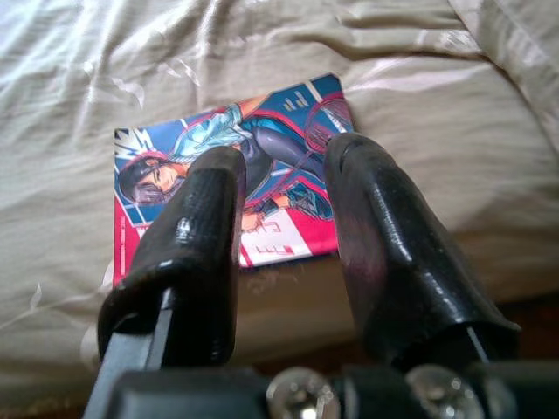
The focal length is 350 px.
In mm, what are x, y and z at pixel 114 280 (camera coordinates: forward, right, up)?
(273, -126, -59)

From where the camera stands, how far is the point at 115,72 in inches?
14.56

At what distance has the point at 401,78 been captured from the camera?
0.30m

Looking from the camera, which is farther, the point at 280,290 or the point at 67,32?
the point at 67,32

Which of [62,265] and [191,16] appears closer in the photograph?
[62,265]

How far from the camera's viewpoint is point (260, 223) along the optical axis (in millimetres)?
272

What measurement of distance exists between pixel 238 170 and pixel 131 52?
36.2 cm

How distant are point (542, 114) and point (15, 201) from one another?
0.45 meters

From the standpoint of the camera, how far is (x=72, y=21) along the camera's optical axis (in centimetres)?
41.4

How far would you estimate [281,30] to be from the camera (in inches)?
13.86

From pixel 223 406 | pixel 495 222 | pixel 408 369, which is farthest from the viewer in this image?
pixel 495 222

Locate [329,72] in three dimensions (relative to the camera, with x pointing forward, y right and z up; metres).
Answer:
(0.302, 0.047, 0.115)

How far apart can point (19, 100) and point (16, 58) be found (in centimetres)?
6.7

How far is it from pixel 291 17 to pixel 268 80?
0.08 m

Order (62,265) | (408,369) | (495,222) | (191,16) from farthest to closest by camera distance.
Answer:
1. (191,16)
2. (62,265)
3. (495,222)
4. (408,369)

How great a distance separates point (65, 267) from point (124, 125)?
0.14m

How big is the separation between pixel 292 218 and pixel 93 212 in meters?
0.18

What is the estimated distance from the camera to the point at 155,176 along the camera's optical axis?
30.8cm

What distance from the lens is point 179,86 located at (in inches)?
13.69

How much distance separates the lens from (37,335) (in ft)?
0.96

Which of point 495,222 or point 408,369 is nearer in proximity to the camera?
point 408,369

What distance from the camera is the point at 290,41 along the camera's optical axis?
344mm

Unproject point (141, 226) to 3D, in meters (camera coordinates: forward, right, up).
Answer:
(0.288, -0.110, -0.018)
